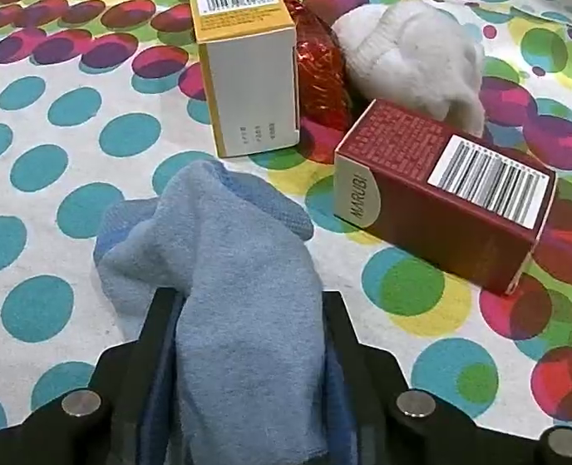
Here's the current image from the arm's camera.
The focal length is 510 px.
Operator: i need the depth for the light blue sock near (234, 295)
Measure in millimetres. Leave out the unit.
Robot: 103
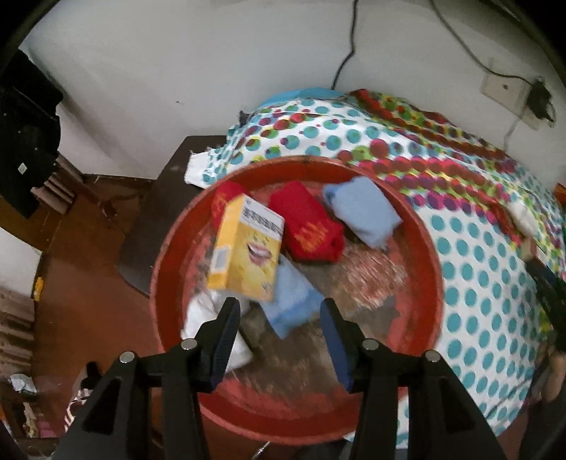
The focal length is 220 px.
Operator: i need the depth for pixel (390, 81)
Measure in millimetres. Leave out the unit.
Robot: 277
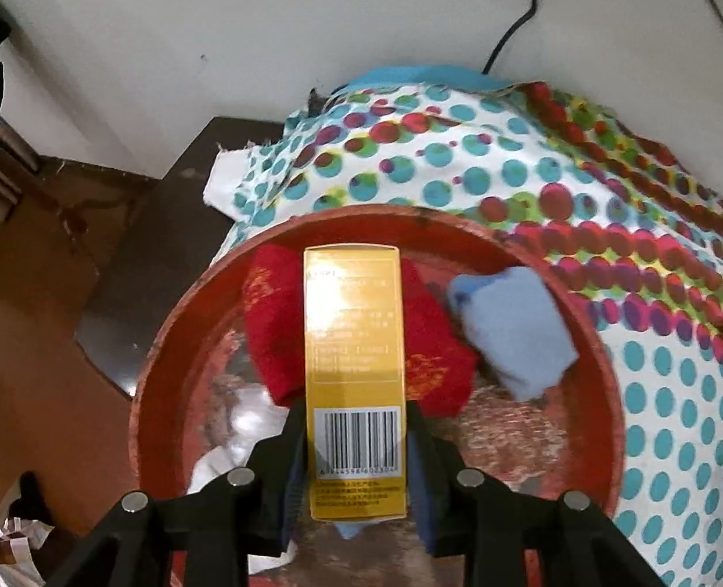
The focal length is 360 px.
Operator: i need the depth for the red cloth near (435, 354)
Measure in millimetres. Leave out the unit.
Robot: 192
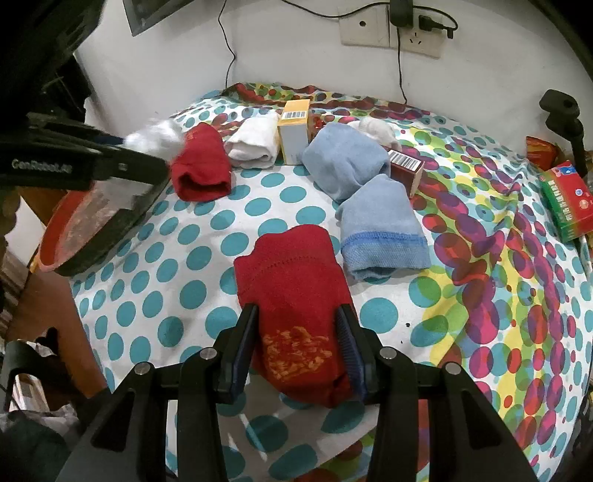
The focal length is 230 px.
Operator: i need the depth for the table near (208, 259)
Measure in millimetres. Leave out the unit.
Robot: 178
